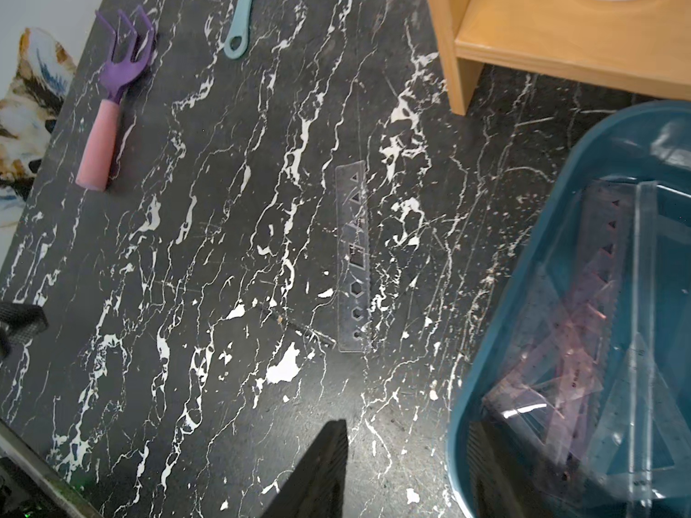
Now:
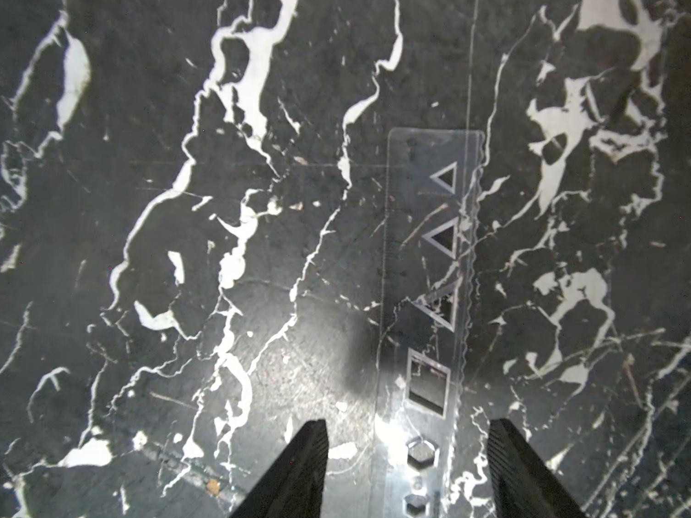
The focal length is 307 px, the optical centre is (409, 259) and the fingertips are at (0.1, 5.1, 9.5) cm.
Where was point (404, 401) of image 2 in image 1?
[348, 265]
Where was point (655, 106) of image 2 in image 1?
[421, 137]
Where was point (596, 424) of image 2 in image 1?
[427, 261]
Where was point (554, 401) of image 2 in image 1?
[408, 254]
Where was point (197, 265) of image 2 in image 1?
[277, 227]
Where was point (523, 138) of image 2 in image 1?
[379, 159]
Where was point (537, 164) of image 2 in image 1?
[385, 166]
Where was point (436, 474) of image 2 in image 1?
[364, 297]
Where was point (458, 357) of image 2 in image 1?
[367, 242]
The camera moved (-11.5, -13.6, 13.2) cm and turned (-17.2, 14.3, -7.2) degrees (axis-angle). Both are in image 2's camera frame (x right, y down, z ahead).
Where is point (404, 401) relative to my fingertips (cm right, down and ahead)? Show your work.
In image 1: (348, 265)
Lens distortion: small
Without the rotation = (348, 265) rotated by (17.2, -14.3, 7.2) degrees = (263, 152)
Disparity in y = 152 - 401 = -249 px
Pixels from centre = 152 - 259 = -107 px
Depth = (focal length · move down - pixels from centre · move ahead) / disparity = (307 · (-13.6) - (-107) · 13.2) / (-249) = (-4175.2 - (-1412.4)) / (-249) = -2762.8 / (-249) = 11.1 cm
Right of the camera ≈ -0.2 cm
Down from the camera ≈ 4.8 cm
From the fingertips = (right, down, depth) - fingertips = (-0.2, 4.8, 11.1) - (0.1, 5.1, 9.5) = (-0.3, -0.3, 1.6) cm
Is that point where the fingertips would close? no
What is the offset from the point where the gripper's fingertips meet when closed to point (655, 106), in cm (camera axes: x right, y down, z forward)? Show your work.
In image 1: (421, 137)
Lens distortion: small
Without the rotation = (421, 137) rotated by (17.2, -14.3, 7.2) degrees = (363, 6)
Disparity in x = 363 - 655 = -292 px
Pixels from centre = 363 - 409 = -46 px
Depth = (focal length · move right - pixels from centre · move ahead) / disparity = (307 · (-11.5) - (-46) · 13.2) / (-292) = (-3530.5 - (-607.2)) / (-292) = -2923.3 / (-292) = 10.0 cm
Right of the camera ≈ 8.1 cm
Down from the camera ≈ -4.7 cm
From the fingertips = (right, down, depth) - fingertips = (8.1, -4.7, 10.0) - (0.1, 5.1, 9.5) = (8.0, -9.8, 0.5) cm
Is that point where the fingertips would close? no
